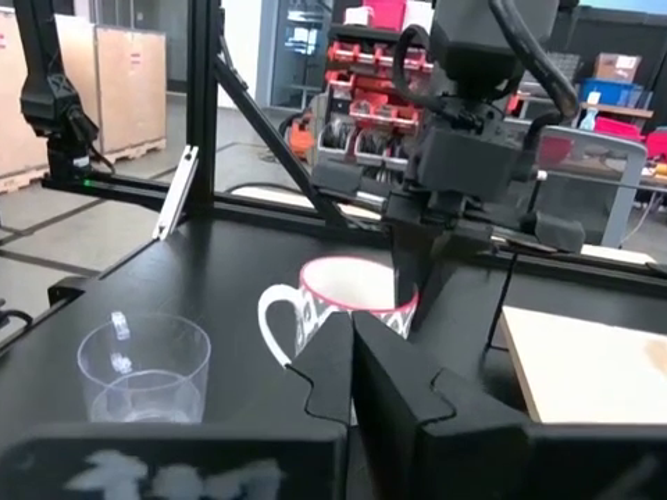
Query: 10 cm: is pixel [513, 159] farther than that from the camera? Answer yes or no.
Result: Yes
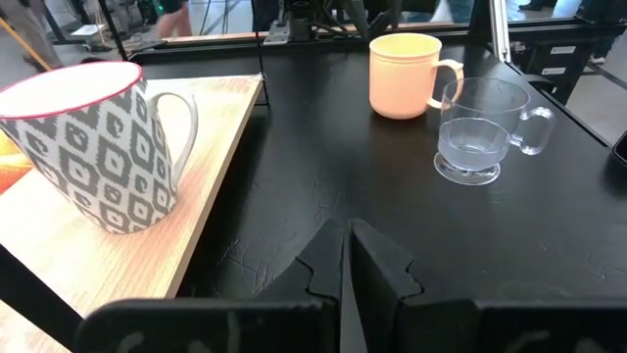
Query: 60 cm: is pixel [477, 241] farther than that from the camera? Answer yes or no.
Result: No
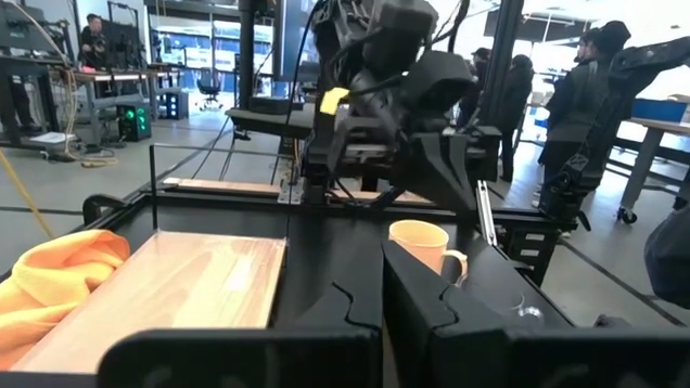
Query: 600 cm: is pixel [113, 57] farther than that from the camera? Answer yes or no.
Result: No
